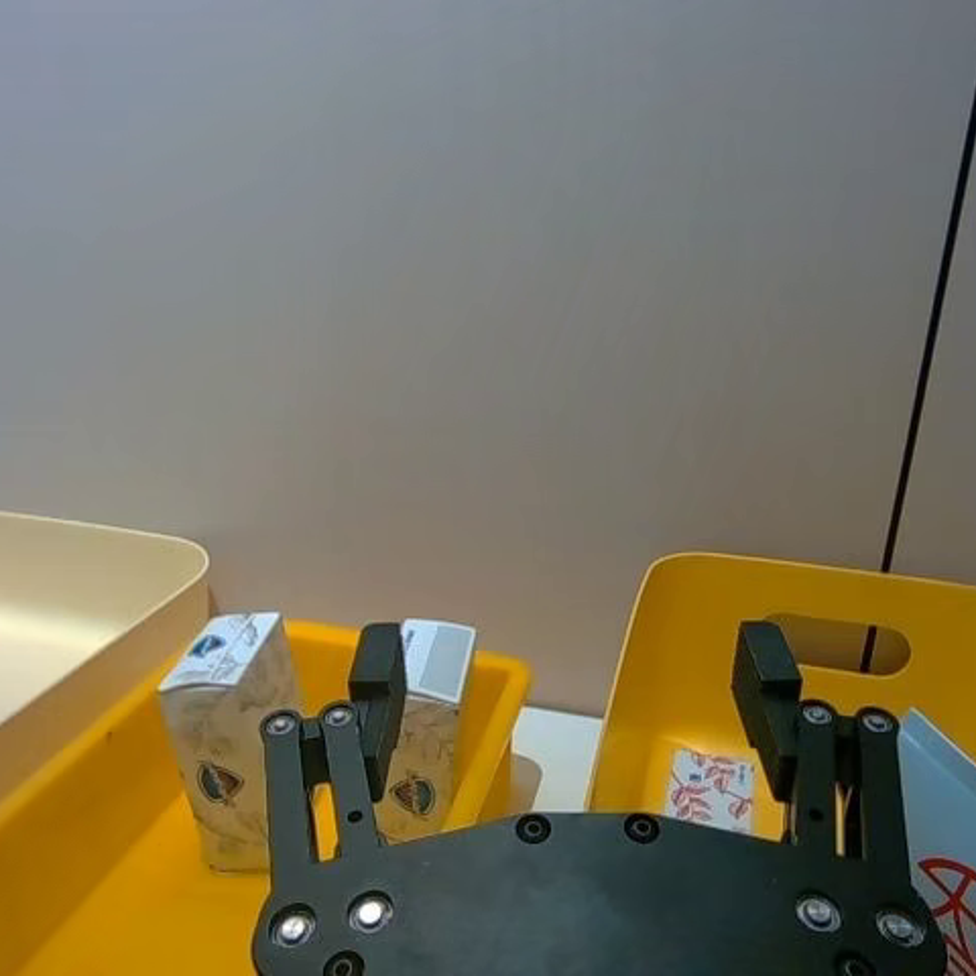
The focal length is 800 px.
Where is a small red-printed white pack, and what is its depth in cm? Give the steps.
Position in the image: (706, 789)
Edge pixels: (670, 783), (752, 797)
Span in pixels = √((752 - 670)² + (797 - 783)²) = 83 px
Real span ≈ 4.4 cm
Depth = focal length × real span / span in pixels = 800 × 4.4 / 83 = 42.4 cm
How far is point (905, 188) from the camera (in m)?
0.359
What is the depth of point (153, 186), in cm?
44.1
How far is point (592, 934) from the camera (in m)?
0.106
